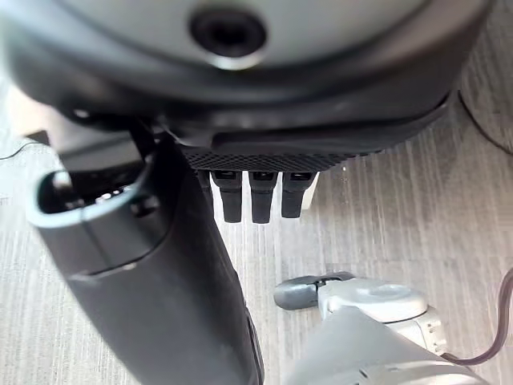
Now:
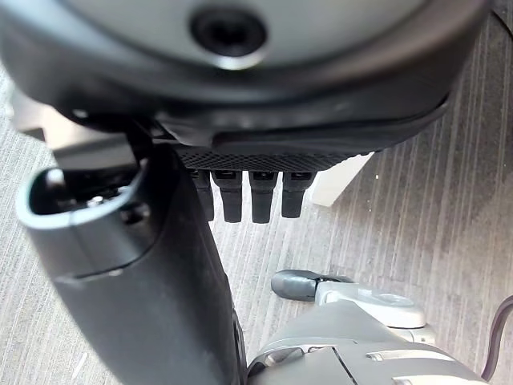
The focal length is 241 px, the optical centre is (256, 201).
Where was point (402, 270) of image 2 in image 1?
[394, 250]
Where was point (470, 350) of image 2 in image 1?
[482, 309]
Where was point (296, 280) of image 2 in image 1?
[297, 288]
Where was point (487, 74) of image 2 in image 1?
hidden
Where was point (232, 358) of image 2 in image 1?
on the gripper
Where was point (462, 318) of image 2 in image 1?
[464, 281]
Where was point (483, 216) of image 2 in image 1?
[453, 178]
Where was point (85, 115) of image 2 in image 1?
on the gripper
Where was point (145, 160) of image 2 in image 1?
on the gripper
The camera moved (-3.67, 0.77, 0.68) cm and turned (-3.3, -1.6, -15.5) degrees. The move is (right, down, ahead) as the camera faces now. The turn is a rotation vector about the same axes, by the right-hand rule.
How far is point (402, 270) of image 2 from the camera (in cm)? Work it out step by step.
Match in image 1: (394, 250)
Lens distortion: small
With the camera's turn undone = (394, 250) rotated by (3.3, 1.6, 15.5) degrees = (385, 272)
Parallax in x = 385 − 402 = -17 px
Pixels from centre = 385 − 256 = 129 px
Depth = (focal length × move right − pixels from centre × move ahead) ÷ parallax = (241 × (-3.67) − 129 × 0.68) ÷ (-17) = (-884.47 − 87.72) ÷ (-17) = -972.19 ÷ (-17) = 57.2 cm
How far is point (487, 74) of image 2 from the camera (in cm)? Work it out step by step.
Match in image 1: hidden, so can't triangulate
Estimated depth ≈ 58.5 cm
